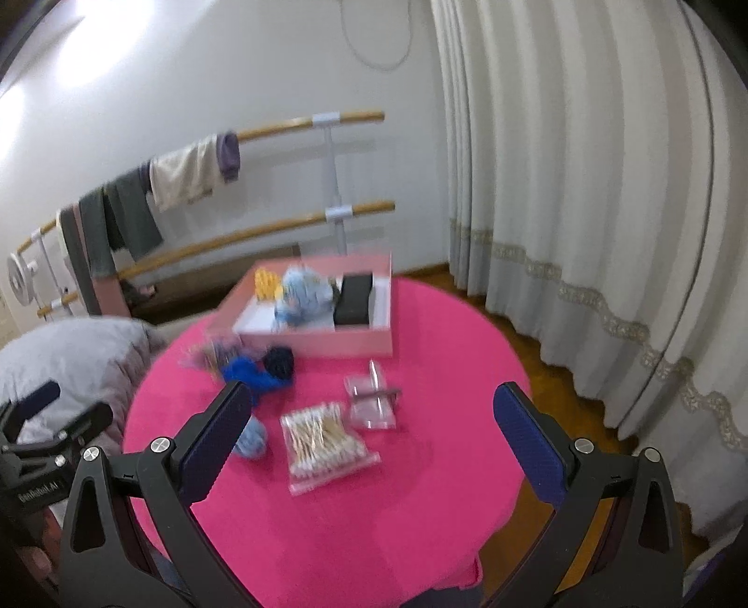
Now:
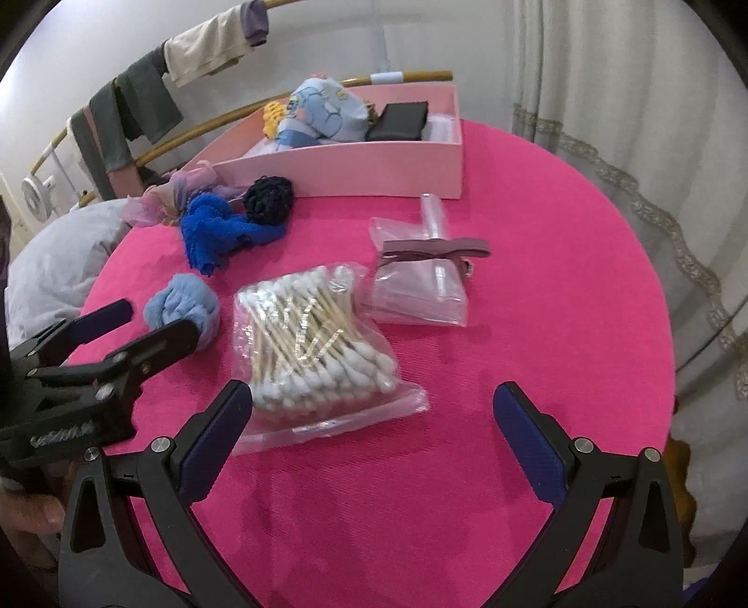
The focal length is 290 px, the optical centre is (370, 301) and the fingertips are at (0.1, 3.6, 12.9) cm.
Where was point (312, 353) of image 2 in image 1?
[327, 444]
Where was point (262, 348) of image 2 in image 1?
[301, 445]
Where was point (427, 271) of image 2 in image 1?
[374, 401]
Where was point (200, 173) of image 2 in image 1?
[232, 341]
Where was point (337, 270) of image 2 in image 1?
[331, 405]
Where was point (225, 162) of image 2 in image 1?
[246, 333]
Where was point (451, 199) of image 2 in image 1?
[387, 358]
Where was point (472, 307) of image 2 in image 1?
[399, 418]
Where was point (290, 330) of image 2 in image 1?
[314, 435]
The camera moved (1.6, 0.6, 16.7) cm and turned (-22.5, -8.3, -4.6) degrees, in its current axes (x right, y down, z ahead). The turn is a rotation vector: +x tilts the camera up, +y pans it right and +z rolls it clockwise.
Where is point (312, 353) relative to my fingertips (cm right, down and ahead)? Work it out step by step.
Same point in image 1: (327, 444)
Lens distortion: too large to triangulate
Depth: about 11.7 cm
Right of the camera = (x - centre x) * depth / focal length = (312 - 370) * 11.7 / 290 = -2.3 cm
Down from the camera = (y - centre y) * depth / focal length = (353 - 301) * 11.7 / 290 = 2.1 cm
From the fingertips = (right, down, depth) - fingertips = (-2.3, 2.1, 11.7) - (0.1, 3.6, 12.9) = (-2.4, -1.5, -1.2) cm
Between the fingers? maybe
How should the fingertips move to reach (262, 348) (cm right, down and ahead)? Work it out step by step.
Same point in image 1: (301, 445)
Lens distortion: too large to triangulate
Depth: about 12.4 cm
Right of the camera: about -4.9 cm
Down from the camera: about 2.1 cm
From the fingertips = (right, down, depth) - fingertips = (-4.9, 2.1, 12.4) - (0.1, 3.6, 12.9) = (-5.0, -1.5, -0.5) cm
Between the fingers? maybe
